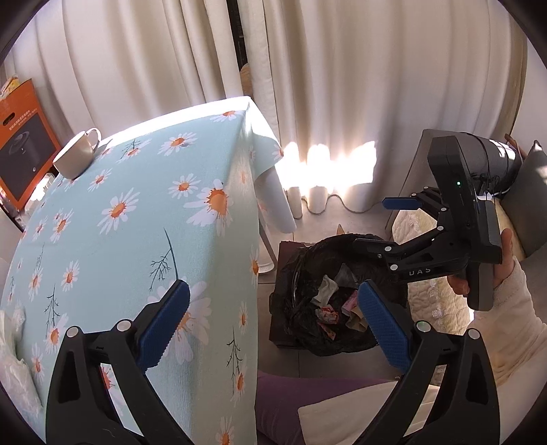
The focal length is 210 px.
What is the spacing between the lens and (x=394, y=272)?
15.9 cm

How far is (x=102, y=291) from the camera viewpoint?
0.135 meters

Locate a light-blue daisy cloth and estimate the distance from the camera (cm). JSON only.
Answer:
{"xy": [137, 212], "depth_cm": 18.9}

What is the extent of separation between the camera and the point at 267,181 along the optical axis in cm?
51.3

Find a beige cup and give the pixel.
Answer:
(76,154)

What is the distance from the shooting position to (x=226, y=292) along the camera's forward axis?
0.581ft

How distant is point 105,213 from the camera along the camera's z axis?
7.76 inches

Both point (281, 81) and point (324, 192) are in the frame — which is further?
point (324, 192)

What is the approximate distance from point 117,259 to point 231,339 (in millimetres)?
130

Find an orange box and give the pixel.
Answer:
(23, 143)

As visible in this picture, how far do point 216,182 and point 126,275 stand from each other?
0.399 feet

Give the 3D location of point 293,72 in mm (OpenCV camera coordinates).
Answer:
(65, -482, 549)

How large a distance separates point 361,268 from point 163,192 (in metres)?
0.483

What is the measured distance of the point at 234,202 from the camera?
229mm

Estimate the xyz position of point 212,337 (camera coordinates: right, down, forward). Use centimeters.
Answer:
(-4.4, 8.2, 13.1)

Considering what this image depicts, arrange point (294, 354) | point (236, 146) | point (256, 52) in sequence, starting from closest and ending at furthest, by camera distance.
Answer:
point (236, 146)
point (256, 52)
point (294, 354)

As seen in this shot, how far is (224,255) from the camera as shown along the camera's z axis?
0.594 ft

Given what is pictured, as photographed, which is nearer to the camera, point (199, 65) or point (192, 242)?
point (192, 242)

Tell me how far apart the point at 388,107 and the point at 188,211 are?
79.1cm

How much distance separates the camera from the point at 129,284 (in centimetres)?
13.8
